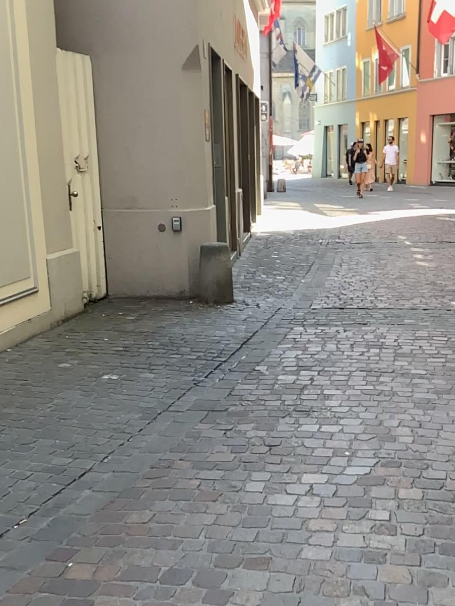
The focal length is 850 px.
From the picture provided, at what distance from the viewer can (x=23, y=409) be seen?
15.1 feet

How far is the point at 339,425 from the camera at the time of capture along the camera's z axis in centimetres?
422

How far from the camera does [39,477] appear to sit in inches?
144

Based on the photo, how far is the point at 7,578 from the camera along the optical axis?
2.77 metres

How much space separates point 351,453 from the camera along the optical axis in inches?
150

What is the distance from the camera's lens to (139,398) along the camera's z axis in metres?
4.81

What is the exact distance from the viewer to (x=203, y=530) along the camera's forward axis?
306 centimetres

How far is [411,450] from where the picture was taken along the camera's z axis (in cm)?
383

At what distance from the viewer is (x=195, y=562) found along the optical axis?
2807mm
